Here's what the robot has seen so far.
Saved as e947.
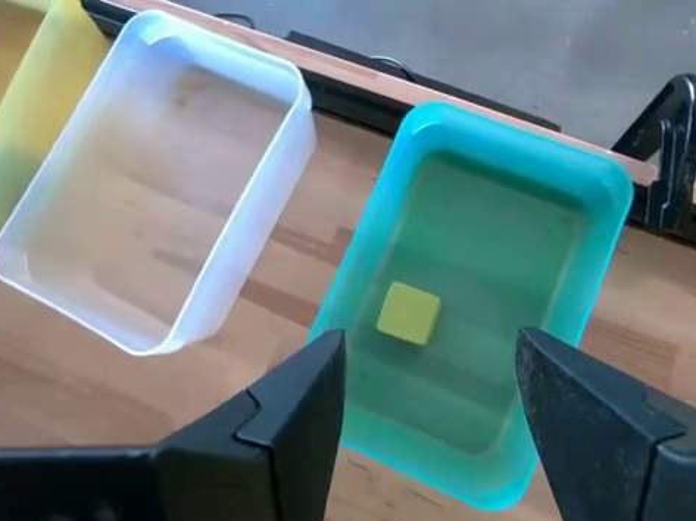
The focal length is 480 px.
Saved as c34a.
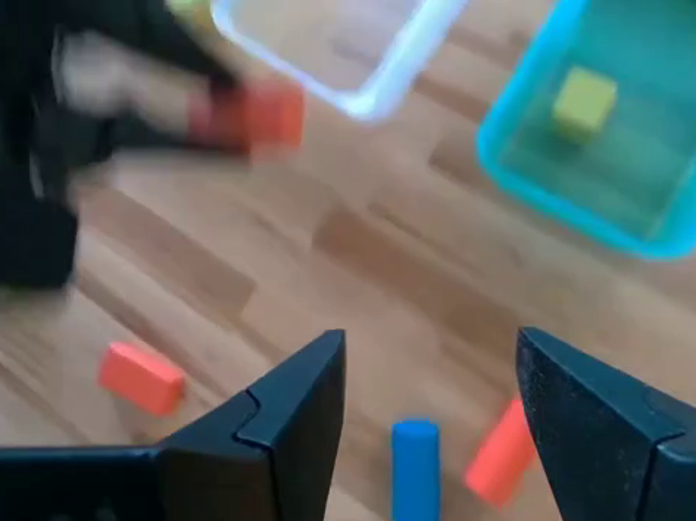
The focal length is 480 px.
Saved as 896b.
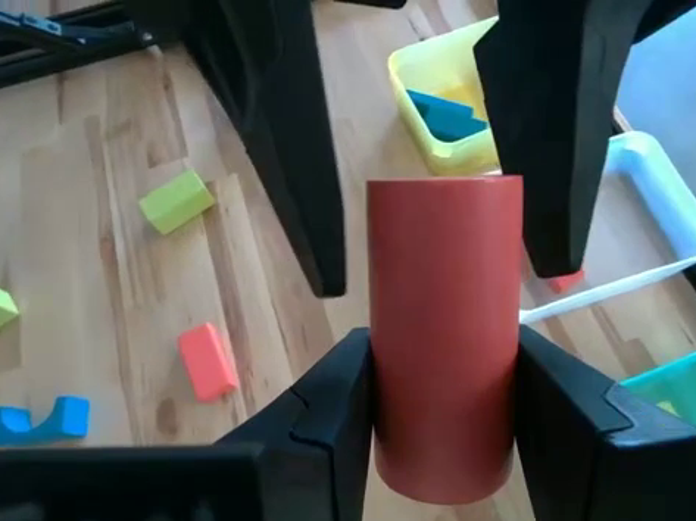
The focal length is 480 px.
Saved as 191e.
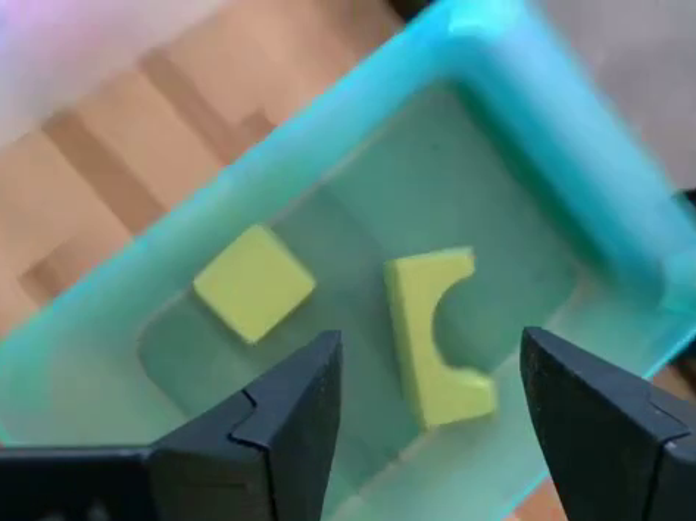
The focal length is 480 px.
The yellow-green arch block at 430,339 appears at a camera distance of 173 millimeters.
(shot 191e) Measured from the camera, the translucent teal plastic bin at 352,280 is 201 millimeters away.
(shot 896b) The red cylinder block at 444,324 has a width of 28 millimeters.
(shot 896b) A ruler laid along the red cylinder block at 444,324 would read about 61 millimeters.
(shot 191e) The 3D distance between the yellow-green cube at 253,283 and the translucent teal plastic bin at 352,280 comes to 49 millimeters.
